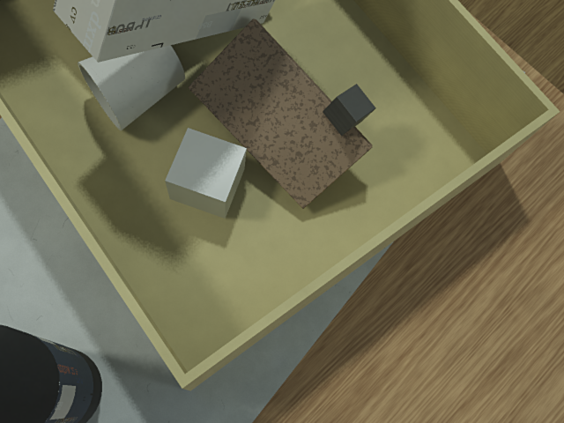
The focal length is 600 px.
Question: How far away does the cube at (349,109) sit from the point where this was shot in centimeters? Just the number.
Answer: 54.0

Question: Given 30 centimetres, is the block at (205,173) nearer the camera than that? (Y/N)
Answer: N

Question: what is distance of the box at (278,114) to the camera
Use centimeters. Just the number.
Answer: 57.1

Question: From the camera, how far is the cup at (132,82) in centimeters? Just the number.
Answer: 56.2

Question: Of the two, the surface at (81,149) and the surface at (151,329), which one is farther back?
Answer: surface at (81,149)

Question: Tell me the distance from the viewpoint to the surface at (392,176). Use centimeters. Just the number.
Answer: 62.9

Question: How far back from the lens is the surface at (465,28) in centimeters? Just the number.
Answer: 56.4

